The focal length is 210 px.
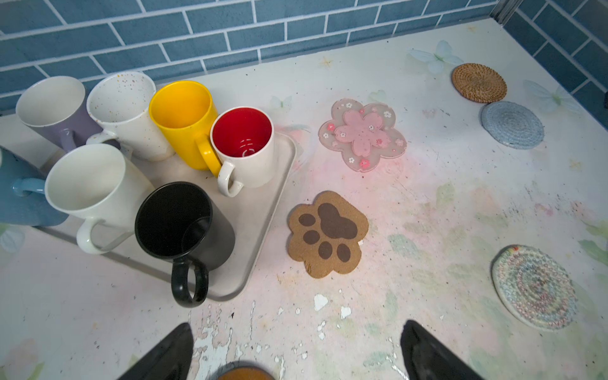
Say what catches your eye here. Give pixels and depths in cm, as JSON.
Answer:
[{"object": "black mug", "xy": [178, 224], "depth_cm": 29.1}, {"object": "tray", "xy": [266, 204], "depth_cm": 33.6}]

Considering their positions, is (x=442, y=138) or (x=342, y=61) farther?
(x=342, y=61)

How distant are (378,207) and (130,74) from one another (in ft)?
1.346

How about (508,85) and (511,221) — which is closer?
(511,221)

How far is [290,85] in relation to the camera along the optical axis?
433mm

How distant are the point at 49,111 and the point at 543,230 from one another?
0.771 m

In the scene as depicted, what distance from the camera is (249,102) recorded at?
0.414 m

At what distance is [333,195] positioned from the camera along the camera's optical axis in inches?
13.46

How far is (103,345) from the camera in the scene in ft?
0.876

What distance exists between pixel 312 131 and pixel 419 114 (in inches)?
8.39

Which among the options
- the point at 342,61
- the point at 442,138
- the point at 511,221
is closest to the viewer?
the point at 511,221

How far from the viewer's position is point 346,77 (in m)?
0.446

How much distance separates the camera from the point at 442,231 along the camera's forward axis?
327 millimetres

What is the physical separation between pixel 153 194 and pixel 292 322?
0.727 ft

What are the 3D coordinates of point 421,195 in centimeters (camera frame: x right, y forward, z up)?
(20.5, 34.9, 1.1)

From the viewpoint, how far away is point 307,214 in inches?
12.95

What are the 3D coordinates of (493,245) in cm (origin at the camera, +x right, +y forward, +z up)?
(29.7, 32.1, -6.1)

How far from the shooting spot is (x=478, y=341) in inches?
10.86
